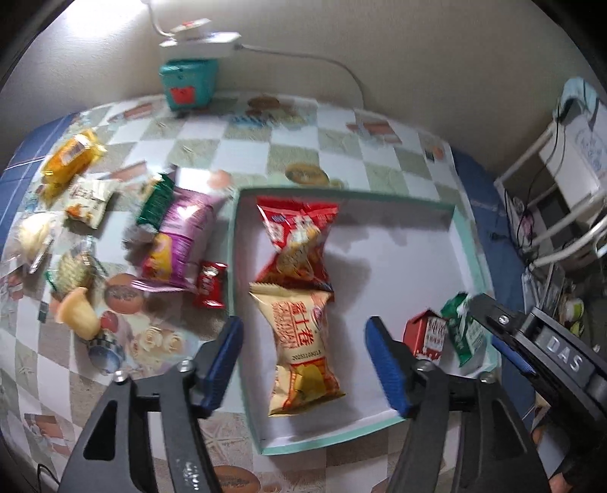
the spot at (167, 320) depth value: 17.7cm
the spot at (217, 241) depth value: 21.5cm
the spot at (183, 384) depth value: 6.3cm
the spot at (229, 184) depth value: 24.2cm
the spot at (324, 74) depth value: 30.2cm
